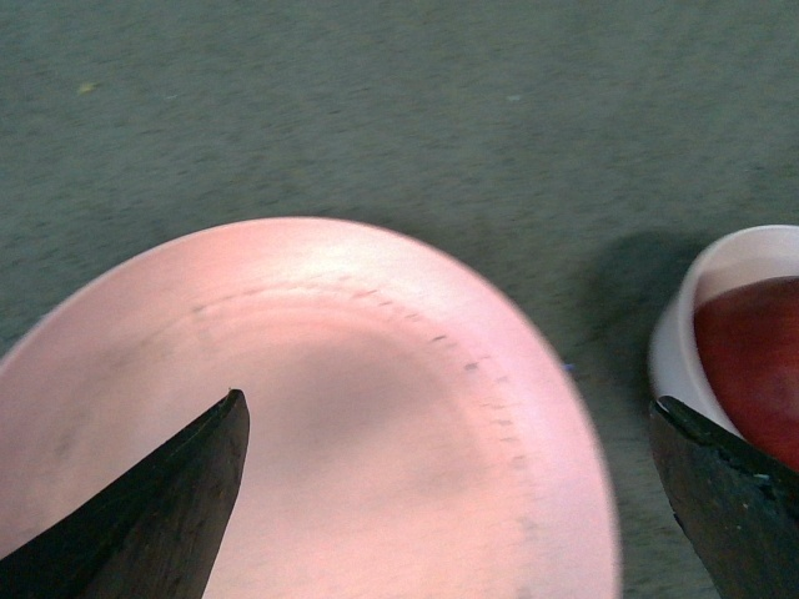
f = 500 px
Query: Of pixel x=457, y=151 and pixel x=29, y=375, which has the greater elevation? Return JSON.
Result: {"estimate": "pixel x=29, y=375"}
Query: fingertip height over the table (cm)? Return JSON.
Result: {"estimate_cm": 10.7}
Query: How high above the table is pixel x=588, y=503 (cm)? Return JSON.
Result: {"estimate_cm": 2.5}
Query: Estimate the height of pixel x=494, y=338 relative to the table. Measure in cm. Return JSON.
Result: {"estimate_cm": 1.9}
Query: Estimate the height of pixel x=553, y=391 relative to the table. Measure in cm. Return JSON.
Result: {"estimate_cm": 2.7}
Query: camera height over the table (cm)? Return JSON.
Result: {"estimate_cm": 20.6}
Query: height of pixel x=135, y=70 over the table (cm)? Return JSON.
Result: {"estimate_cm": 0.0}
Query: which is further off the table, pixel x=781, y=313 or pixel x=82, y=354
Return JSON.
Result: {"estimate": "pixel x=781, y=313"}
